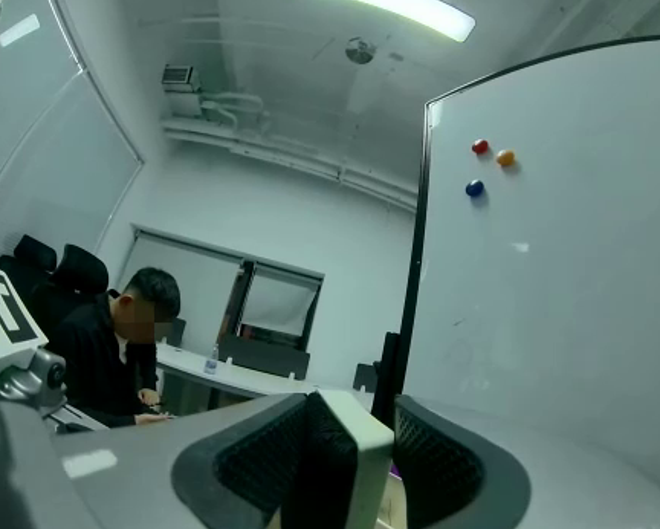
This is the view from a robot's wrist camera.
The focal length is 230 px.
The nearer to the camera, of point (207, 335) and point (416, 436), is point (416, 436).
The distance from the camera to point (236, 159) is 2.4 meters.
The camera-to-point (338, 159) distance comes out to 2.2 meters.
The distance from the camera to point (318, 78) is 1.9 meters.
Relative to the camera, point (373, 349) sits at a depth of 2.1 meters.
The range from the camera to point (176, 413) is 1.5 meters.
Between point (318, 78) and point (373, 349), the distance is 2.7 meters.
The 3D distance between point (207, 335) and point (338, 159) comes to 2.1 meters.
